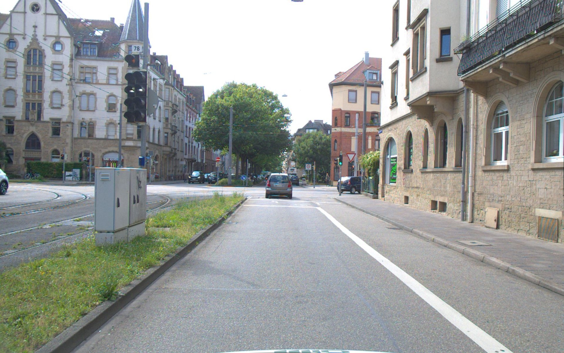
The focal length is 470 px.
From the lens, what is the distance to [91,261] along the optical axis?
713 cm

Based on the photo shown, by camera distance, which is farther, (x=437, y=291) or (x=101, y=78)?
(x=101, y=78)

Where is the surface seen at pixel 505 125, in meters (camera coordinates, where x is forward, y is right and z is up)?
(15.01, 6.93, 1.45)

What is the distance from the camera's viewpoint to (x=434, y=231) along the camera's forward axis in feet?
45.1

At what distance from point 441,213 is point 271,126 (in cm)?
5814

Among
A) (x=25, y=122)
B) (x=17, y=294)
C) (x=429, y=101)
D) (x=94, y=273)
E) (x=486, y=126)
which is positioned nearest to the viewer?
(x=17, y=294)

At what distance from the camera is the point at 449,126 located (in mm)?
18650

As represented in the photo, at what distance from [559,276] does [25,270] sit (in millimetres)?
8178

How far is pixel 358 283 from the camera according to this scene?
22.7 feet

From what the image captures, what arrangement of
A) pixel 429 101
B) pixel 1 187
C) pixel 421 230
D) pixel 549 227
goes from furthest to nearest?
pixel 1 187, pixel 429 101, pixel 421 230, pixel 549 227

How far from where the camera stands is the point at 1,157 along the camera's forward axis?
61626 mm

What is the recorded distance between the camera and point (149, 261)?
735 cm

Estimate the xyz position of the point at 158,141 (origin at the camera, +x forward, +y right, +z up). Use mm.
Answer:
(75369, -20338, 4946)

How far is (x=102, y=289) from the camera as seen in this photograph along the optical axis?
5472 mm

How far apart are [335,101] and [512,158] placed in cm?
5727

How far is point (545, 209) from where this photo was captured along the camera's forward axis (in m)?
11.8

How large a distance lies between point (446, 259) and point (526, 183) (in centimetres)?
499

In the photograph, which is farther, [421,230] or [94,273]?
[421,230]

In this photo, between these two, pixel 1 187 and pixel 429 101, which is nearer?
pixel 429 101

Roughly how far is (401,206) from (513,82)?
36.2ft

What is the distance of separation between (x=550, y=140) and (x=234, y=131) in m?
51.7

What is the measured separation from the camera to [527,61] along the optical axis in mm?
12634

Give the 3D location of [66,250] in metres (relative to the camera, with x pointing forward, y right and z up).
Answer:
(8.28, -3.85, -1.28)
